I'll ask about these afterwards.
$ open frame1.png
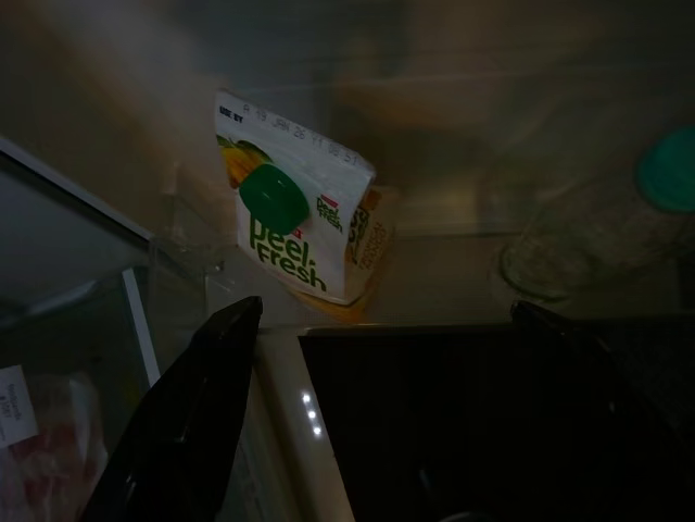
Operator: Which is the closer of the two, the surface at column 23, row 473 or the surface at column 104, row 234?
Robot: That's the surface at column 23, row 473.
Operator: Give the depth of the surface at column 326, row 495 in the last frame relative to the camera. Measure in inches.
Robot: The surface at column 326, row 495 in the last frame sits about 18.9 inches away.
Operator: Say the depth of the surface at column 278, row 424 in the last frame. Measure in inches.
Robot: Maybe 19.3 inches.
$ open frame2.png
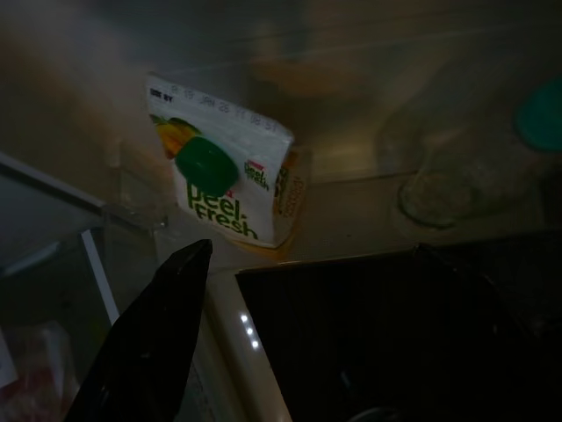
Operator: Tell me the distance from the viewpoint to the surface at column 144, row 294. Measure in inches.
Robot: I'd estimate 3.3 inches.
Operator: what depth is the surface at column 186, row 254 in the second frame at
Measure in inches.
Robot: Its depth is about 3.9 inches.
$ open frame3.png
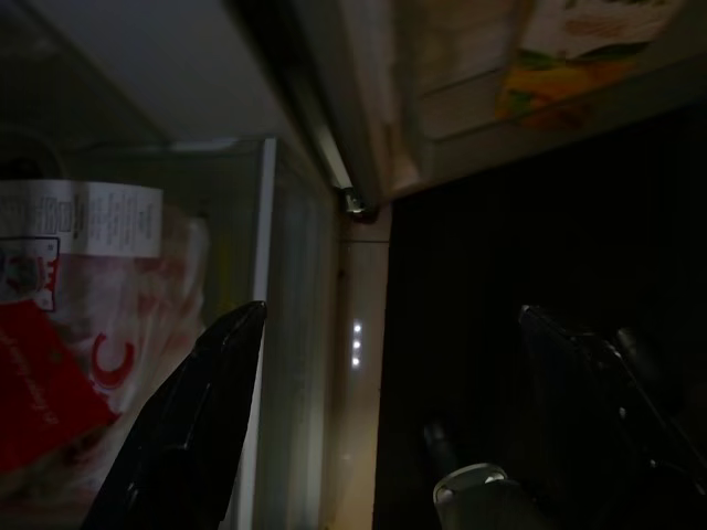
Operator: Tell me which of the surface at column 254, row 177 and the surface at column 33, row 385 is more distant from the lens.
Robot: The surface at column 254, row 177.
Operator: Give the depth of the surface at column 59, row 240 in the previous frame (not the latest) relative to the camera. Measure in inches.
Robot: About 12.9 inches from the camera.
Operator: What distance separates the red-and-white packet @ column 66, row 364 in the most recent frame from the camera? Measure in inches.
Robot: I'd estimate 9.9 inches.
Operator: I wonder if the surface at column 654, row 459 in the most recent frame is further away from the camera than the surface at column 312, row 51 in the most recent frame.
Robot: no
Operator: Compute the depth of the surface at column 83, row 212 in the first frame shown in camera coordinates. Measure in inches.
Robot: I'd say 11.5 inches.
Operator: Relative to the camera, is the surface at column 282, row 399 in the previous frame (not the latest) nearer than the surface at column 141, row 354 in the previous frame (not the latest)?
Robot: no
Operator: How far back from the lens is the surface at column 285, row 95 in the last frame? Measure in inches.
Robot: Looks like 13.3 inches.
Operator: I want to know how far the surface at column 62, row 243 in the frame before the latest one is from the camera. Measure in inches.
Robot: It's roughly 13.0 inches from the lens.
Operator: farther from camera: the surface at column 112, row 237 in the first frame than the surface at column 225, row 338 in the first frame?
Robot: yes
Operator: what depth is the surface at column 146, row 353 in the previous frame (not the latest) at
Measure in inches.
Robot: Depth: 2.7 inches.
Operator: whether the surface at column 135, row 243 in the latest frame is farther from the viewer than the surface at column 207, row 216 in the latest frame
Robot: no
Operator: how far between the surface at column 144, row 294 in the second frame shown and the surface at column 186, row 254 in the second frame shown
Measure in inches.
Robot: Straight line: 0.7 inches.
